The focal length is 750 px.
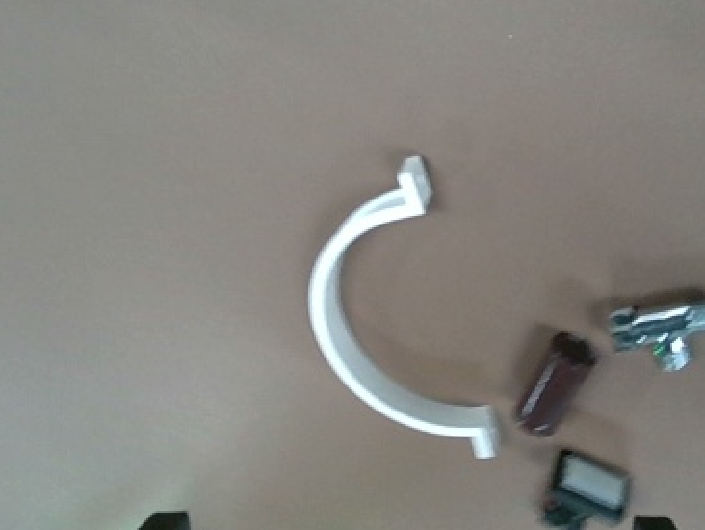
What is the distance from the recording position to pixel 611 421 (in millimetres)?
454

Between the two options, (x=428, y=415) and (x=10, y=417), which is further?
(x=10, y=417)

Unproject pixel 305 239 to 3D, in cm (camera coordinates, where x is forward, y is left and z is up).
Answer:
(47.0, 2.8, 1.5)

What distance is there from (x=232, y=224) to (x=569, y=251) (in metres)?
0.210

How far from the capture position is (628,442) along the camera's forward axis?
457 mm

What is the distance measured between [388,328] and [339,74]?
0.533ft

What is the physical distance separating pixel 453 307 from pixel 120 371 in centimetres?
27.0

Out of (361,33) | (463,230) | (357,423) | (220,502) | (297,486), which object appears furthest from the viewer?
(220,502)

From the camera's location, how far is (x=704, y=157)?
361 mm

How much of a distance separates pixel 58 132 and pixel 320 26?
195 millimetres

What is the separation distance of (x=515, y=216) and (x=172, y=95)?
0.212 m

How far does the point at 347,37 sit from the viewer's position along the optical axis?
0.401 meters

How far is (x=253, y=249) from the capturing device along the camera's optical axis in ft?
1.599

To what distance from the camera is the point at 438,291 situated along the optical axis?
0.454 m

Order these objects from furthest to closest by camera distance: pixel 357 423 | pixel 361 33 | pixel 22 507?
pixel 22 507 > pixel 357 423 > pixel 361 33

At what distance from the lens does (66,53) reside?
467mm

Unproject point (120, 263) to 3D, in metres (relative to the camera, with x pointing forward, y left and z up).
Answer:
(0.531, 0.154, 0.001)

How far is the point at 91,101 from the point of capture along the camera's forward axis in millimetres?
477

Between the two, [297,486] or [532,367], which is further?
[297,486]

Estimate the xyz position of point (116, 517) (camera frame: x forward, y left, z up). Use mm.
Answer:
(670, 200, -217)

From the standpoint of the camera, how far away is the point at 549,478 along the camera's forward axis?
1.615 ft

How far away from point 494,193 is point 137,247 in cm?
24.6

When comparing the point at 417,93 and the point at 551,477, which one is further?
the point at 551,477
